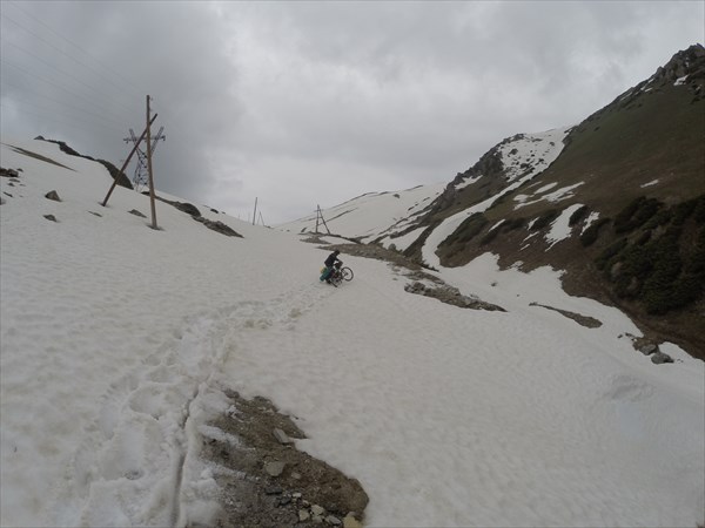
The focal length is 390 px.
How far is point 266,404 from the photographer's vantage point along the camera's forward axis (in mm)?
9188

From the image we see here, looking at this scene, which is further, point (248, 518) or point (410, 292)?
point (410, 292)

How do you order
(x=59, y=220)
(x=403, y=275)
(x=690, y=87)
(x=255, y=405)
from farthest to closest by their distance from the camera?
(x=690, y=87)
(x=403, y=275)
(x=59, y=220)
(x=255, y=405)

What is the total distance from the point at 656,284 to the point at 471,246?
80.9ft

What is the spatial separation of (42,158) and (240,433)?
49.5m

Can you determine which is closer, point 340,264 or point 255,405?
point 255,405

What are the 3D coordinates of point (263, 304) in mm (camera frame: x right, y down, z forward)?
(-3859, 1763, 17156)

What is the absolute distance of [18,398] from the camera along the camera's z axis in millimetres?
6164

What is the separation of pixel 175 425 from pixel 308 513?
286 centimetres

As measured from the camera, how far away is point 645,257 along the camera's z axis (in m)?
27.6

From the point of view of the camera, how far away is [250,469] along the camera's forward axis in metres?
6.74

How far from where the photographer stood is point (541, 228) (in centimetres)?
4178

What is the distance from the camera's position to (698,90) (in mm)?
61562

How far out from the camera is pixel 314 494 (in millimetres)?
6680

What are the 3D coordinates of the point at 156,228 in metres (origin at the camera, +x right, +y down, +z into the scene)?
(-14.12, -2.59, 28.47)

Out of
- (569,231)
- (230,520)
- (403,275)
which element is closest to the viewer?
(230,520)

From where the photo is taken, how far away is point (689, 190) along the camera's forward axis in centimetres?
3069

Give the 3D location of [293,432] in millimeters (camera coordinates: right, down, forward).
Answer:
(-1262, 3587, 8391)

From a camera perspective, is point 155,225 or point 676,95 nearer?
point 155,225

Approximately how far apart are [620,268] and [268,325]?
2673 cm

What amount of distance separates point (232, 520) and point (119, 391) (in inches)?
140

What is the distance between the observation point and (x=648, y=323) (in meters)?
24.2

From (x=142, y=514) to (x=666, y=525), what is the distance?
11.9 m
